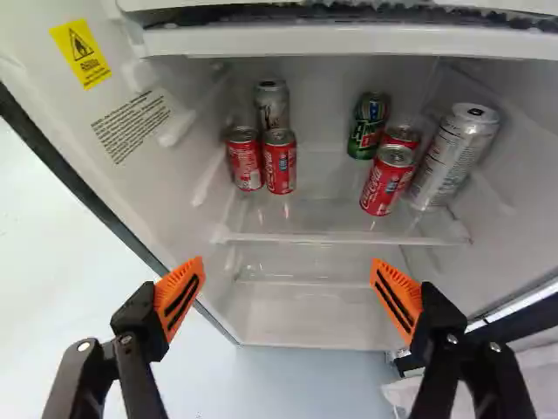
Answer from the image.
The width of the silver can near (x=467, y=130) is 65 millimetres.
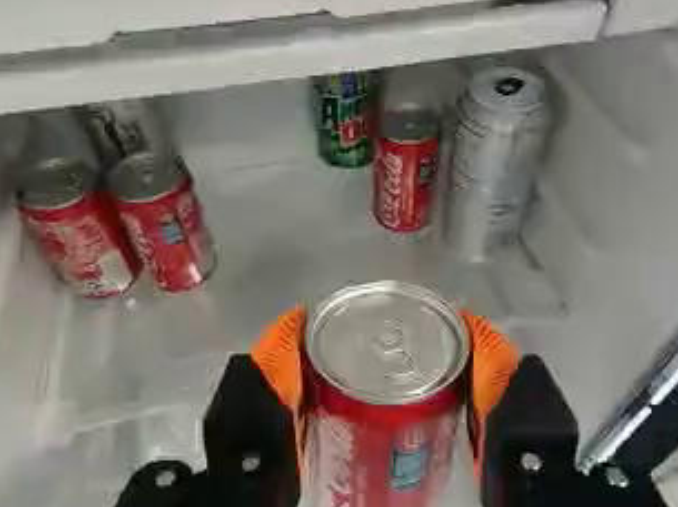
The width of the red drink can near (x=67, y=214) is 55 millimetres.
